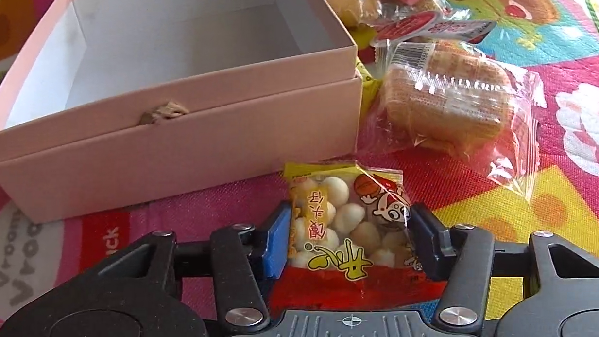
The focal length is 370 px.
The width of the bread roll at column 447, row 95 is 6.9 cm.
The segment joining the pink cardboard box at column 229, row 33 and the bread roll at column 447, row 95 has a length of 19.0 cm.
